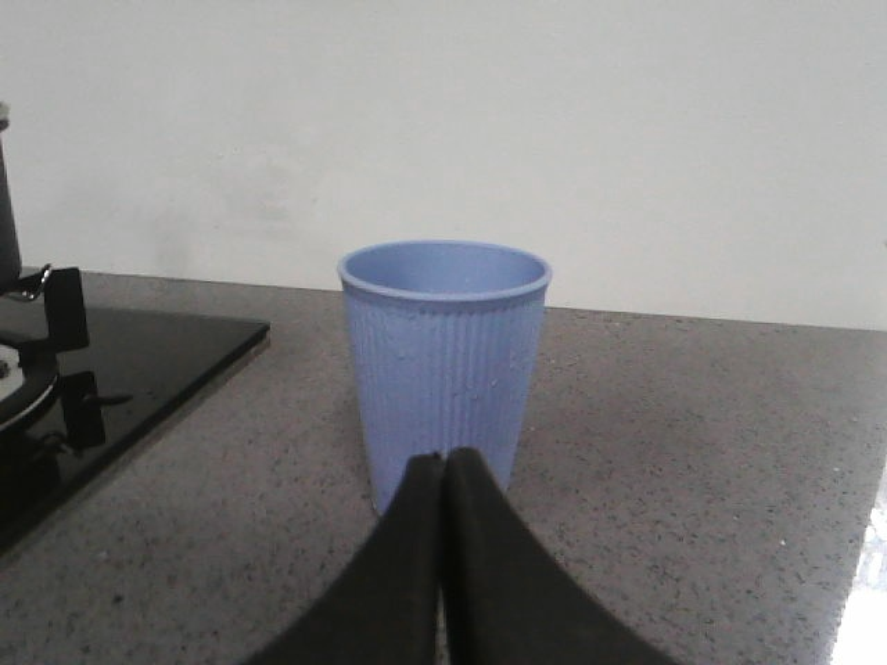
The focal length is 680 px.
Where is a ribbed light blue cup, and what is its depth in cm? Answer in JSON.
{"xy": [445, 312], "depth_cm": 22.7}
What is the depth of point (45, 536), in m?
0.28
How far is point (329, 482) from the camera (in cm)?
31.3
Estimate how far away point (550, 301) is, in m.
0.55
